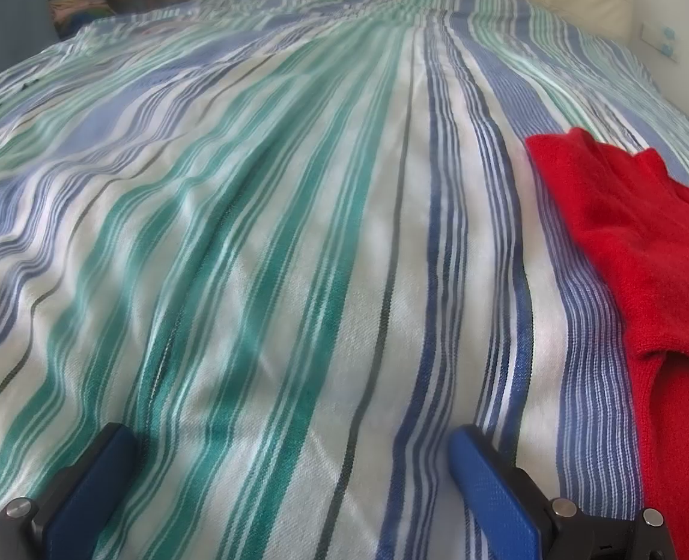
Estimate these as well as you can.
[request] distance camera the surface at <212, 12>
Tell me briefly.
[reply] The z-distance from the camera to the surface at <212, 12> is 69.1 centimeters.
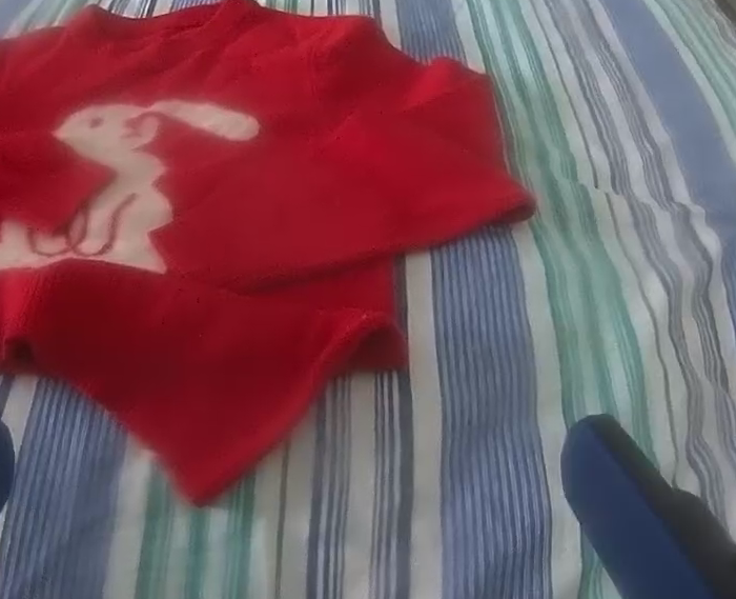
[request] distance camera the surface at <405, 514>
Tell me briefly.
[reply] The z-distance from the camera to the surface at <405, 514> is 29.0 centimeters.
